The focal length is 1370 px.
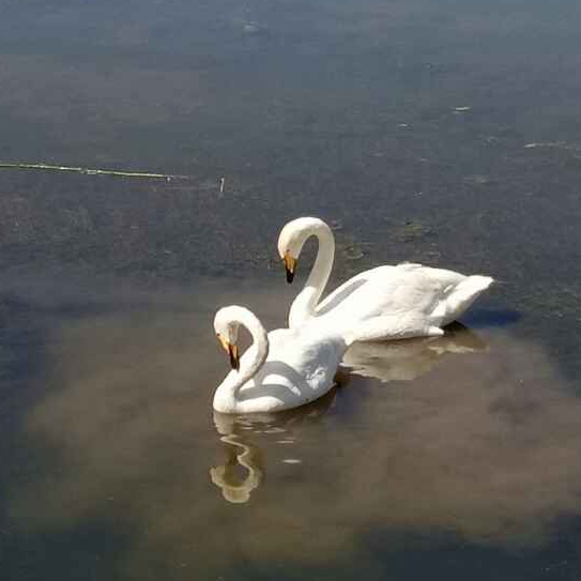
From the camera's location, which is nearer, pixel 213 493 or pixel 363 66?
pixel 213 493

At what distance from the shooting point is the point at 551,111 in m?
11.8

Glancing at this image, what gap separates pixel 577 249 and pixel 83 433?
13.1ft

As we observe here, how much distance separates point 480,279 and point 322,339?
1321 mm

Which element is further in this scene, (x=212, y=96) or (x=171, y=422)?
(x=212, y=96)

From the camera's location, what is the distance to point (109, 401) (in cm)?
754

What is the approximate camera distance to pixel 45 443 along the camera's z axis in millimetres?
7034

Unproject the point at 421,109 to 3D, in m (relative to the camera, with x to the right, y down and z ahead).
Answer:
(1.12, -1.55, 11.69)

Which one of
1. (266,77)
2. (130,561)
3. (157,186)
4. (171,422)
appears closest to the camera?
(130,561)

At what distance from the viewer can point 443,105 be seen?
38.7ft

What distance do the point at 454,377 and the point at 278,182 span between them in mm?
2826

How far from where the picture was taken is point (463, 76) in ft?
40.9

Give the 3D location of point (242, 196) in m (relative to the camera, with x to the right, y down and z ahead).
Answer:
(-0.36, -0.70, 10.09)

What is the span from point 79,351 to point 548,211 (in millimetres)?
3862

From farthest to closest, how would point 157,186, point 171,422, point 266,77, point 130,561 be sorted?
point 266,77 > point 157,186 > point 171,422 > point 130,561

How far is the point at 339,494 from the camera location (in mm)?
6691

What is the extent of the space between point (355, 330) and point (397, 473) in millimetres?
1660

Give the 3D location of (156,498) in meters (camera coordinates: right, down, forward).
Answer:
(-0.65, 1.00, 6.60)

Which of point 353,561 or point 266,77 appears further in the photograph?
point 266,77

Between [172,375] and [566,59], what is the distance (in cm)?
664

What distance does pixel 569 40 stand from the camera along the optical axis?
1340 cm

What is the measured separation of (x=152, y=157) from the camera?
34.9 ft

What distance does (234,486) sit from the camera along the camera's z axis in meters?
6.77
